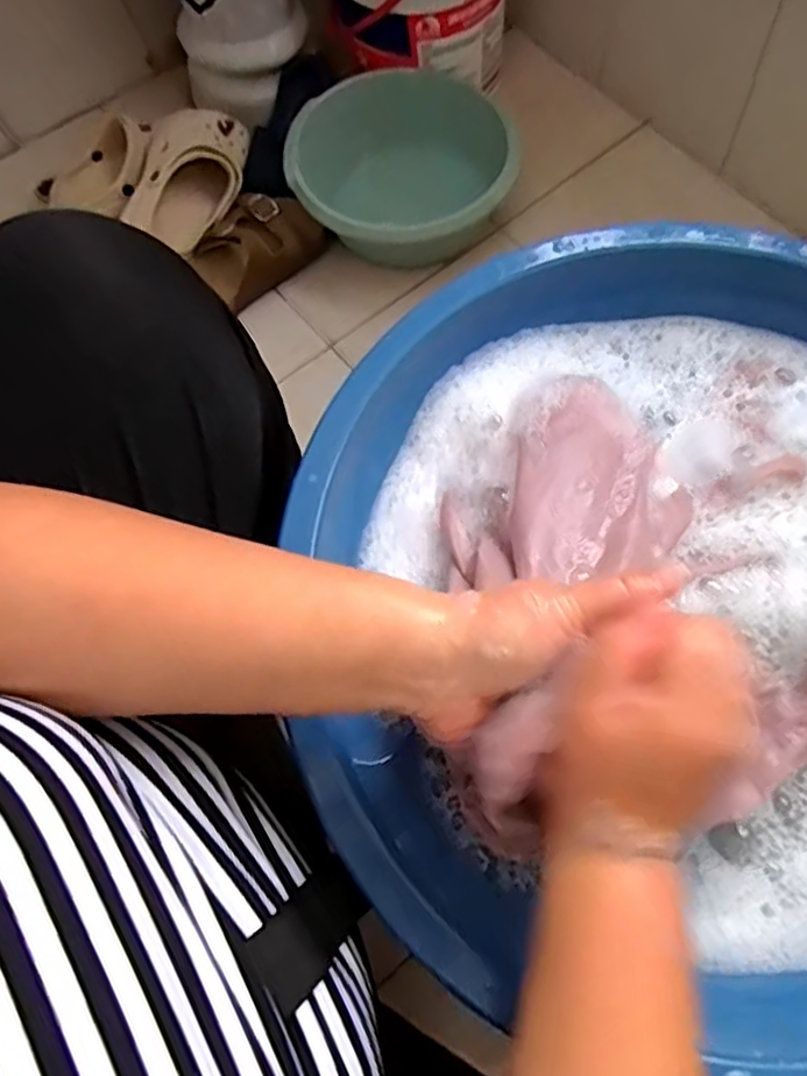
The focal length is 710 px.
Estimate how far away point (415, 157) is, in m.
0.904
